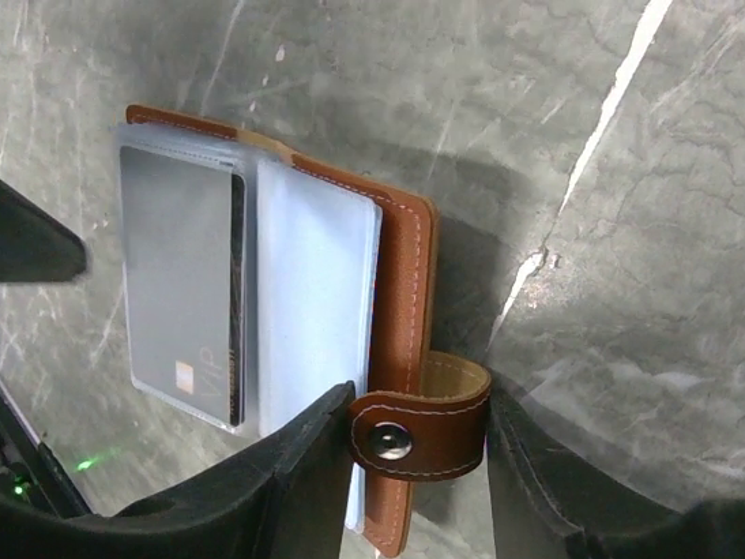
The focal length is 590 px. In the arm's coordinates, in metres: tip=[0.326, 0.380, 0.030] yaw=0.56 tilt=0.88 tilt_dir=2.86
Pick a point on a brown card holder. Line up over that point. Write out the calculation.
Brown card holder: pixel (421, 409)
Where the gripper would land: (419, 398)
Offset right in the picture ≈ 0.012 m
Offset up in the picture ≈ 0.004 m
Picture right, in the arm's axes = (cos(yaw), sin(yaw)) = (cos(0.56), sin(0.56)) = (0.847, 0.531)
Picture up, in the arm's axes = (-sin(yaw), cos(yaw)) = (-0.531, 0.847)
Move = offset right · picture right + offset up · picture up = 0.012 · (0.847, 0.531) + 0.004 · (-0.531, 0.847) = (0.008, 0.010) m
Target = tip + move = (0.326, 0.380) + (0.008, 0.010) = (0.334, 0.390) m
Length of the move = √(0.008² + 0.010²) = 0.013 m
Lined up to begin with (within 0.02 m)? 0.013 < 0.02, so yes
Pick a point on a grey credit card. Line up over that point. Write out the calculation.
Grey credit card: pixel (180, 191)
Where the gripper would land: (419, 398)
Offset right in the picture ≈ -0.087 m
Offset up in the picture ≈ 0.050 m
Picture right, in the arm's axes = (cos(yaw), sin(yaw)) = (cos(0.56), sin(0.56)) = (0.847, 0.531)
Picture up, in the arm's axes = (-sin(yaw), cos(yaw)) = (-0.531, 0.847)
Move = offset right · picture right + offset up · picture up = -0.087 · (0.847, 0.531) + 0.050 · (-0.531, 0.847) = (-0.100, -0.004) m
Target = tip + move = (0.326, 0.380) + (-0.100, -0.004) = (0.226, 0.376) m
Length of the move = √((-0.100)² + (-0.004)²) = 0.100 m
Lined up to begin with (within 0.02 m)? 0.100 ≥ 0.02, so no
